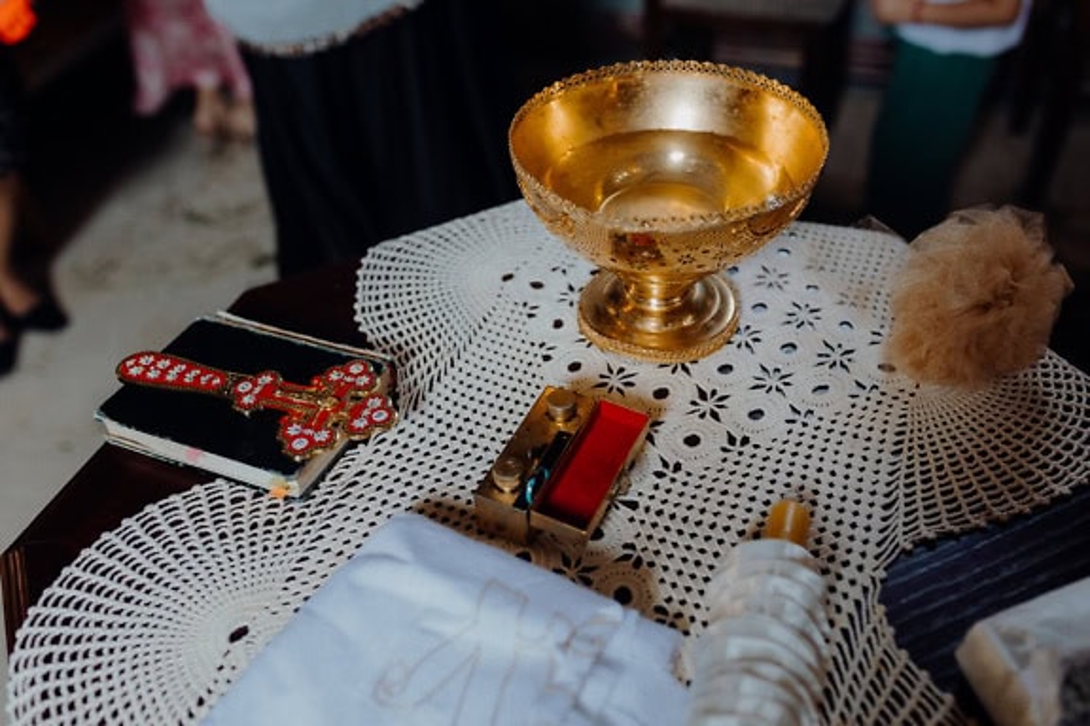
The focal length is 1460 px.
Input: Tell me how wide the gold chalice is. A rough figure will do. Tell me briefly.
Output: roughly 228 mm
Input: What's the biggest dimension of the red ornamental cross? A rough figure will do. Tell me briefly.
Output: 200 mm.
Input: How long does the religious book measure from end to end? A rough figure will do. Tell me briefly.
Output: Approximately 206 mm.
